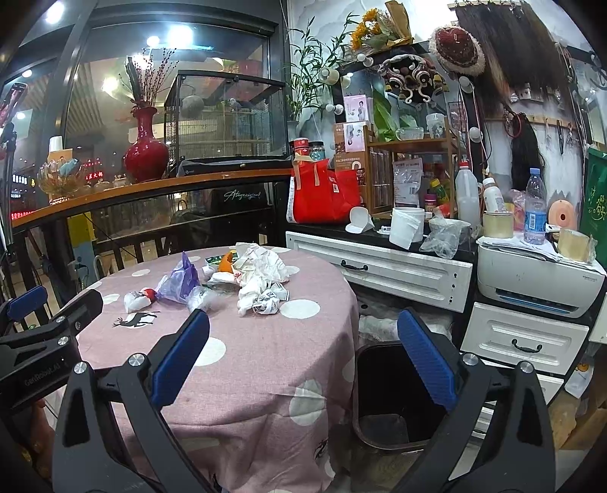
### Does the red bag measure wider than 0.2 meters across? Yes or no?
Yes

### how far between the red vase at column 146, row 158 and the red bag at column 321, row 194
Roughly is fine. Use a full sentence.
The distance of the red vase at column 146, row 158 from the red bag at column 321, row 194 is about 0.81 meters.

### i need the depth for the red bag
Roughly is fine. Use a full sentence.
In this image, the depth of the red bag is roughly 0.91 meters.

